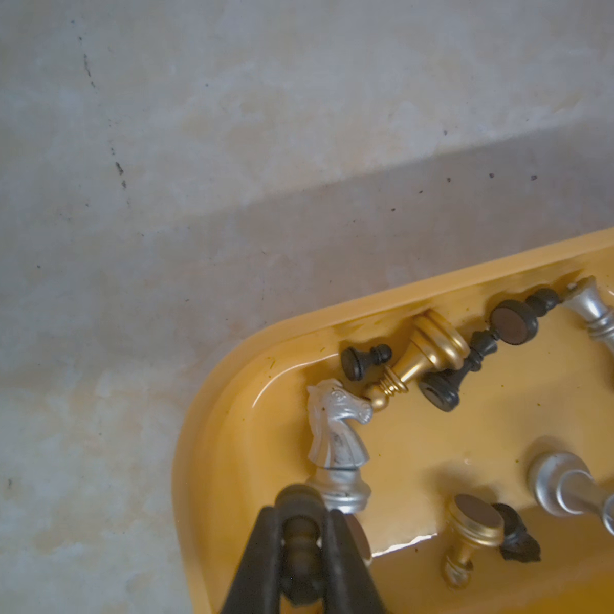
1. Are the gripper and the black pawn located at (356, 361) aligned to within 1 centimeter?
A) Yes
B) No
B)
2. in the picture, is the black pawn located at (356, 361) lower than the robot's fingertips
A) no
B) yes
A)
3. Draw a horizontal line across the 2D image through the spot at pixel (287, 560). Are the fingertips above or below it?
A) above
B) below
A)
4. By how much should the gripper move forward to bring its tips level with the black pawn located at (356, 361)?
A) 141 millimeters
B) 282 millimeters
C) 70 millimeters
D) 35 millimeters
C)
